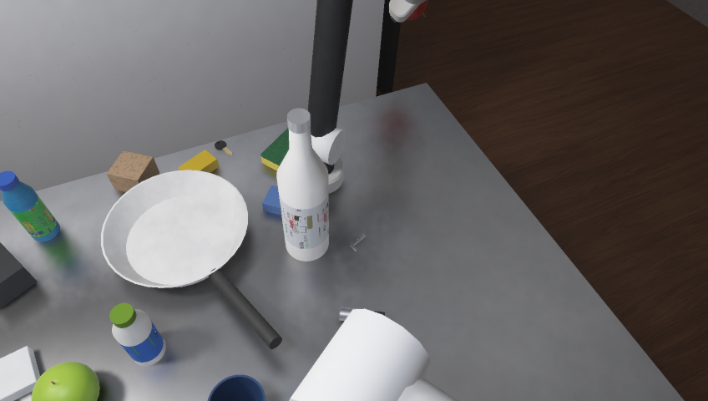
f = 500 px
What depth would a depth sensor at the camera report for the bottle at 137,334?
=> It's about 26.7 in away.
does point 14,206 sit closer to the lens than point 185,137 does
=> yes
Does the camera see point 228,222 at a greater distance than point 453,349?
=> yes
Can you tell if the pan at 181,236 is closer to the camera than point 573,45?
=> yes
Could you estimate how far point 283,220 is from the camera?
=> Around 31.8 in.
I want to know how far point 401,46 is from the camera.
=> That's 100.0 in.
I'm wondering how far the bottle at 137,334 is from point 573,45.
=> That's roughly 101.7 in.
